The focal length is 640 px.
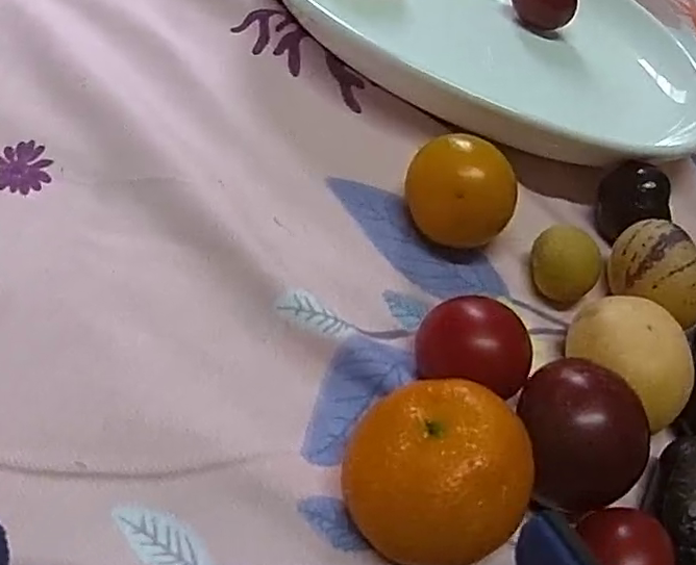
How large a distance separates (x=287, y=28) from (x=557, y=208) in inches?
5.62

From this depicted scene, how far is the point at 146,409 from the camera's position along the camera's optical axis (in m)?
0.16

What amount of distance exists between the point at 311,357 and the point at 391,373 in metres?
0.02

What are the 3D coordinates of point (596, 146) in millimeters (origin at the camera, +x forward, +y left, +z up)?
(232, -97, 53)

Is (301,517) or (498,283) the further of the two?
(498,283)

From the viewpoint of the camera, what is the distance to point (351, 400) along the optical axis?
171 millimetres

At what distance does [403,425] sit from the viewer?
137 millimetres

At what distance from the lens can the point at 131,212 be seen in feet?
0.65

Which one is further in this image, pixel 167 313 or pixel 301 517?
pixel 167 313

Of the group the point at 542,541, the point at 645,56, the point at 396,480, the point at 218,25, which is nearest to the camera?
the point at 542,541

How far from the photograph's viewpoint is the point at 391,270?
0.21 meters

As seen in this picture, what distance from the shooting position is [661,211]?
0.23m

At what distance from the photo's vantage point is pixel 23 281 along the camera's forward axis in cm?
17.2

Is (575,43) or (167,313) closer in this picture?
(167,313)

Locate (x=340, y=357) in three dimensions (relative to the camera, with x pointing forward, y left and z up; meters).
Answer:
(0.178, 0.002, -0.021)

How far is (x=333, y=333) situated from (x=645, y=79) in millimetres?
278

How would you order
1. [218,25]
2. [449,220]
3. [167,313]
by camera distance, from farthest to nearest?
[218,25], [449,220], [167,313]

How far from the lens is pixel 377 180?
236 mm

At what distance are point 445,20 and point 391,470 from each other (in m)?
0.27

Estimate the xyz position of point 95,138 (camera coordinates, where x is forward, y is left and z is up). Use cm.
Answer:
(21.6, 9.0, 5.4)

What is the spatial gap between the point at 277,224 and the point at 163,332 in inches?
2.21

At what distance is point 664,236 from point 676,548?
0.10 meters

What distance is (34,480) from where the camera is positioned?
0.14m
